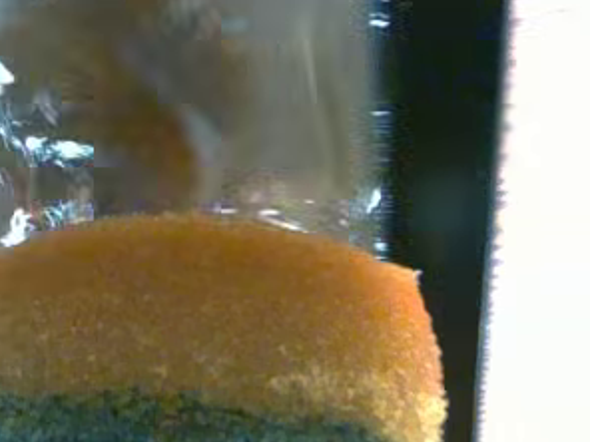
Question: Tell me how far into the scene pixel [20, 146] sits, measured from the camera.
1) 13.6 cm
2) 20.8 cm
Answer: 1

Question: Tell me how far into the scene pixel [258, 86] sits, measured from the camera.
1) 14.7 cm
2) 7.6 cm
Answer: 1

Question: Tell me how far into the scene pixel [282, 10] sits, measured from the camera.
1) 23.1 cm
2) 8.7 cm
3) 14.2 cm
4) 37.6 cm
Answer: 3

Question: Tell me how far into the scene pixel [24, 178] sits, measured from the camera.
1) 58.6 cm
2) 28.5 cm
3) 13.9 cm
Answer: 3

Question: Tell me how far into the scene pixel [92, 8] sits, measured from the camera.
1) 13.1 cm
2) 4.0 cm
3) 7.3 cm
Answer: 1

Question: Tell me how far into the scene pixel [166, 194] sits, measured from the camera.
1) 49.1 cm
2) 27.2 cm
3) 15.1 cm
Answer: 3

